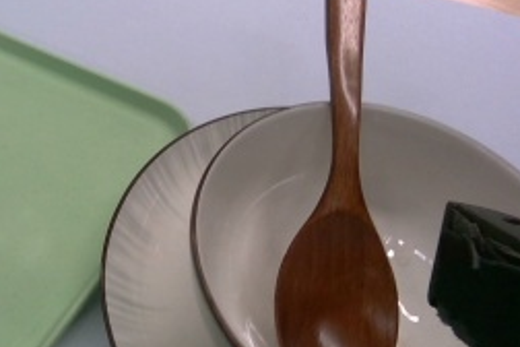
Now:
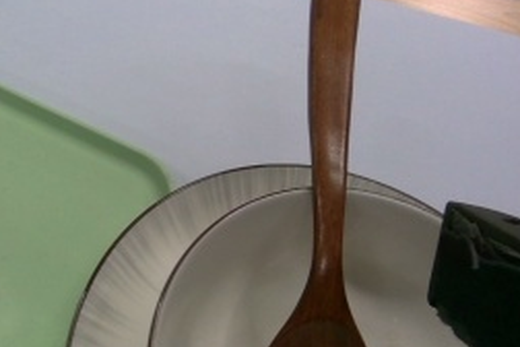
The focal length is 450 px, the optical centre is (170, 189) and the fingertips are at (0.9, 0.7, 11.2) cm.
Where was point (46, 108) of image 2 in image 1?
[69, 62]
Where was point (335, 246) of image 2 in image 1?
[352, 149]
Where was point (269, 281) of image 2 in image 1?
[287, 196]
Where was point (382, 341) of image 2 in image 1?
[392, 252]
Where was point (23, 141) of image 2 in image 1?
[47, 93]
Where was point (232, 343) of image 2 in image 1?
[255, 250]
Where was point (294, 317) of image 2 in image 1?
[314, 215]
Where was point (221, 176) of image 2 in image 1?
[239, 116]
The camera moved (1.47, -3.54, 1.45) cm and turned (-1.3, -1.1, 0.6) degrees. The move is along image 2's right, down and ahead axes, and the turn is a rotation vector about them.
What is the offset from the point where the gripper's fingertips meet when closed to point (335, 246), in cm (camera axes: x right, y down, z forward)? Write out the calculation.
Match in image 1: (352, 149)
Lens distortion: small
Corrected for the turn = (352, 149) rotated by (1.3, 1.1, -0.6) degrees = (362, 136)
Shift in y = 136 - 246 = -110 px
Pixels from centre = 136 - 189 = -53 px
Depth = (focal length · move down - pixels from centre · move ahead) / shift = (450 · (-3.54) - (-53) · 1.45) / (-110) = (-1593 - (-76.85)) / (-110) = -1516.15 / (-110) = 13.8 cm
Right of the camera = (x - centre x) · depth / focal length = (335 - 170) · 13.8 / 450 = 5.1 cm
Down from the camera = (y - centre y) · depth / focal length = (246 - 189) · 13.8 / 450 = 1.7 cm
Offset = (right, down, depth) - fingertips = (5.1, 1.7, 13.8) - (0.9, 0.7, 11.2) = (4.2, 1.0, 2.6) cm
Would the fingertips close on that exact spot? no
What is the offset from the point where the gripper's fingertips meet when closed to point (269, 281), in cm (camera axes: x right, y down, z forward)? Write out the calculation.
Match in image 1: (287, 196)
Lens distortion: small
Corrected for the turn = (287, 196) rotated by (1.3, 1.1, -0.6) degrees = (296, 185)
Shift in y = 185 - 281 = -96 px
Pixels from centre = 185 - 189 = -4 px
Depth = (focal length · move down - pixels from centre · move ahead) / shift = (450 · (-3.54) - (-4) · 1.45) / (-96) = (-1593 - (-5.8)) / (-96) = -1587.2 / (-96) = 16.5 cm
Right of the camera = (x - centre x) · depth / focal length = (269 - 170) · 16.5 / 450 = 3.6 cm
Down from the camera = (y - centre y) · depth / focal length = (281 - 189) · 16.5 / 450 = 3.4 cm
Offset = (right, down, depth) - fingertips = (3.6, 3.4, 16.5) - (0.9, 0.7, 11.2) = (2.7, 2.7, 5.3) cm
Would the fingertips close on that exact spot? no
